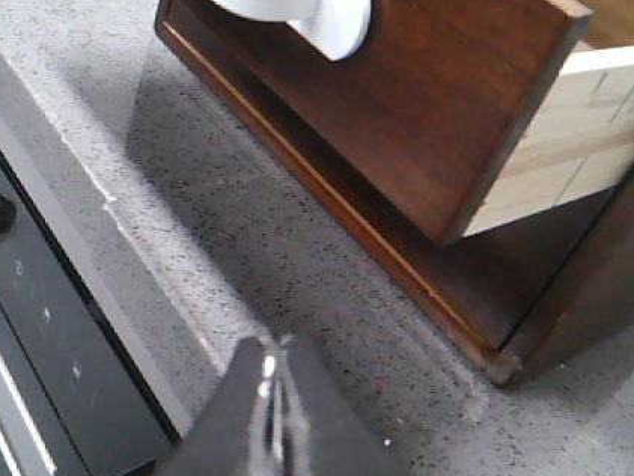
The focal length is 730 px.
I want to know how far pixel [122, 122] is from the camera.
Answer:
41.9 cm
Please determine whether pixel [461, 164] is closer to the camera than pixel [188, 390]. Write 1 for yes and 0 for no.
Answer:
1
Could you estimate how far pixel [277, 246] is from the camera?
Answer:
38.1 cm
Is pixel [342, 360] more distant from the camera than 60 cm? Write 1 for yes and 0 for no.
Answer:
0
Taking depth into account, what's the distance between pixel [277, 246] and pixel [342, 360]?
Answer:
7.5 cm
For the log: distance between pixel [326, 282] and pixel [329, 347]?
Answer:
4.3 cm
